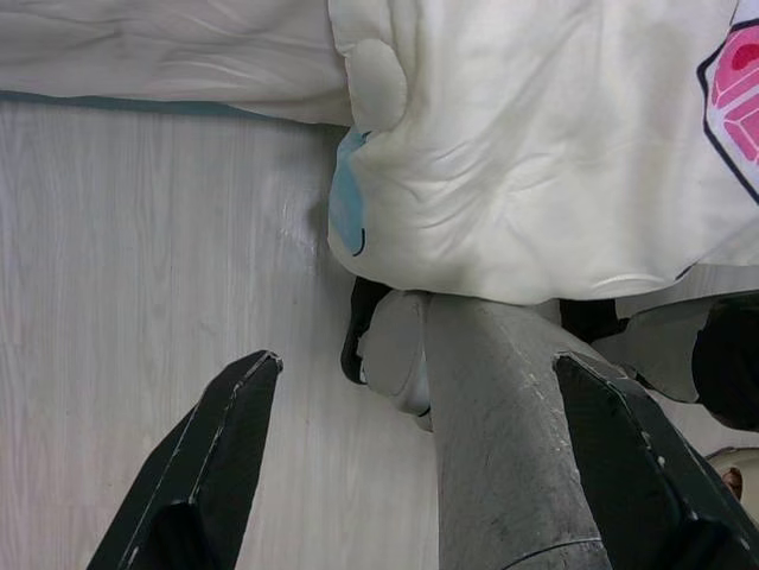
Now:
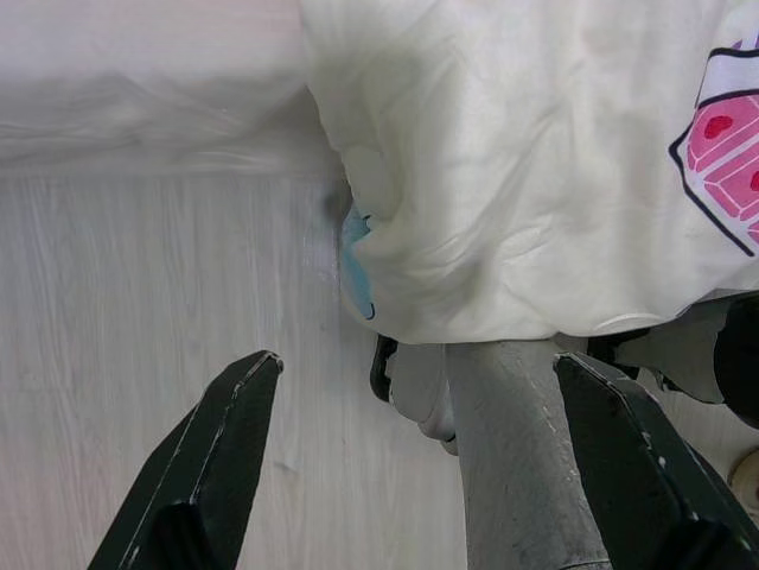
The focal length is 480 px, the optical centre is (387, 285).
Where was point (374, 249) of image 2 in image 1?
[374, 156]
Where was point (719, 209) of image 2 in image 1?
[736, 151]
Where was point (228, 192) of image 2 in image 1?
[210, 150]
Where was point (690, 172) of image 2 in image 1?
[712, 107]
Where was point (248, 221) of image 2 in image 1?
[228, 182]
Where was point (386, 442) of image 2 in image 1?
[351, 427]
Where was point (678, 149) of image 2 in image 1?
[707, 71]
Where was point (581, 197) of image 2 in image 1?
[598, 124]
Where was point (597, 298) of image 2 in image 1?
[598, 249]
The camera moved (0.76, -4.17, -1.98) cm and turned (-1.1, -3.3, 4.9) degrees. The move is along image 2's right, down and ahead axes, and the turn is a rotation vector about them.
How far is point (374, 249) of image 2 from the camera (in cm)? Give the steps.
Match in image 1: (374, 156)
Lens distortion: small
Without the rotation = (374, 156) rotated by (1.1, 3.3, -4.9) degrees = (390, 147)
Parallax in y = 147 − 249 = -102 px
Pixels from centre = 147 − 285 = -138 px
Depth = (focal length × move down − pixels from centre × move ahead) ÷ parallax = (480 × (-4.17) − (-138) × (-1.98)) ÷ (-102) = (-2001.6 − 273.24) ÷ (-102) = -2274.84 ÷ (-102) = 22.3 cm
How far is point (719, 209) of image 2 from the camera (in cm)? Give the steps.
Match in image 1: (736, 151)
Lens distortion: small
Without the rotation = (736, 151) rotated by (1.1, 3.3, -4.9) degrees = (768, 103)
Parallax in y = 103 − 209 = -106 px
Pixels from centre = 103 − 285 = -182 px
Depth = (focal length × move down − pixels from centre × move ahead) ÷ parallax = (480 × (-4.17) − (-182) × (-1.98)) ÷ (-106) = (-2001.6 − 360.36) ÷ (-106) = -2361.96 ÷ (-106) = 22.3 cm
